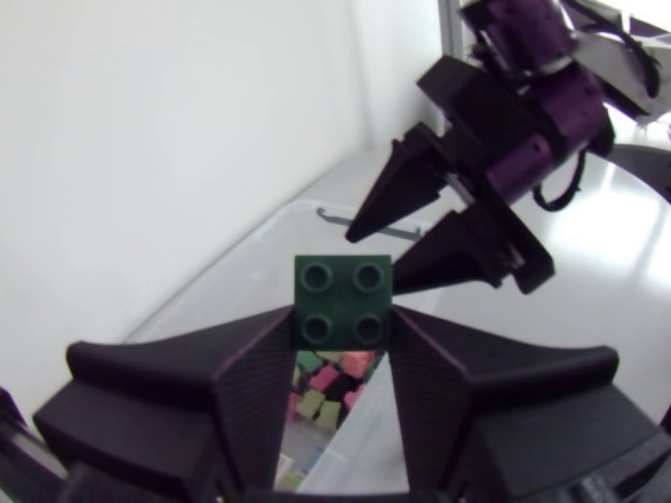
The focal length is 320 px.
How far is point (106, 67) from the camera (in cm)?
32.3
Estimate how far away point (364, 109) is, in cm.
90.4
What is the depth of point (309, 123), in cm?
73.1
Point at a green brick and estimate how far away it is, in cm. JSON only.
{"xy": [344, 281], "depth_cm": 9.8}
